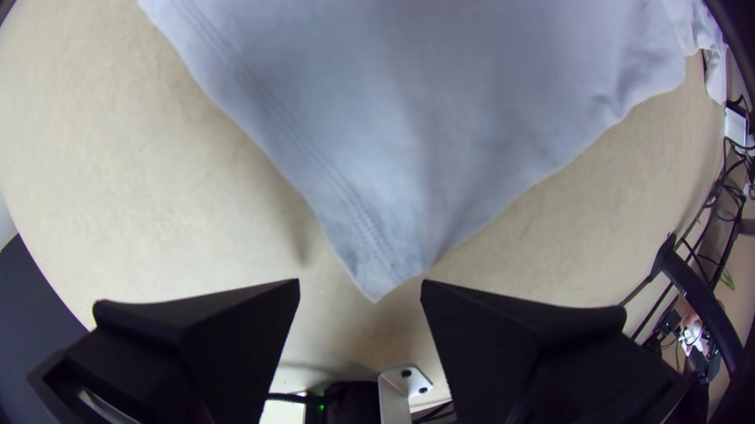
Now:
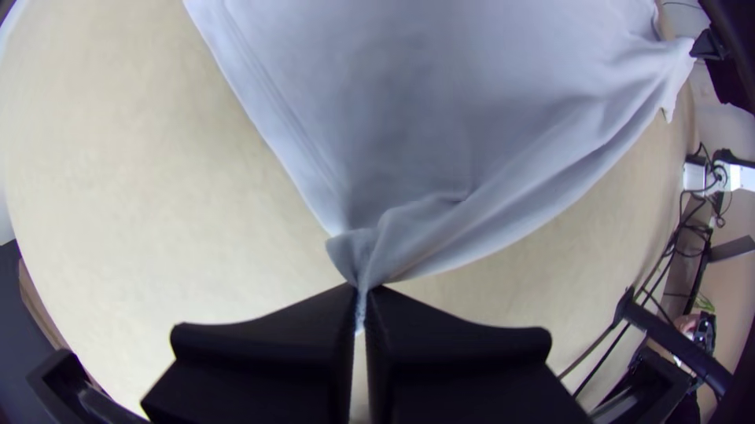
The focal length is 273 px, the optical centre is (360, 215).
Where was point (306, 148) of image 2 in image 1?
[197, 14]
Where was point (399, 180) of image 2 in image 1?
[320, 22]
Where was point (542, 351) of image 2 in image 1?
on the gripper
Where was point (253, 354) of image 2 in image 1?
on the gripper
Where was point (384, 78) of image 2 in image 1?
out of view
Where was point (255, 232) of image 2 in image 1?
[155, 128]
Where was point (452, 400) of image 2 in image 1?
on the gripper
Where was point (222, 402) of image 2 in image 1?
on the gripper
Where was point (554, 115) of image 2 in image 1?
out of view
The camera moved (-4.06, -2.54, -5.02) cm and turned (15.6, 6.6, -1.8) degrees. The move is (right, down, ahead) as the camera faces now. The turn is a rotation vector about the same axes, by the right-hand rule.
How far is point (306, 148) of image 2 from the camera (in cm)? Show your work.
In image 1: (197, 14)
Lens distortion: too large to triangulate
Depth by eye ≈ 12.7 cm
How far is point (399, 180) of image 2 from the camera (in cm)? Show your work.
In image 1: (320, 22)
Lens distortion: too large to triangulate
Depth by eye ≈ 13.6 cm
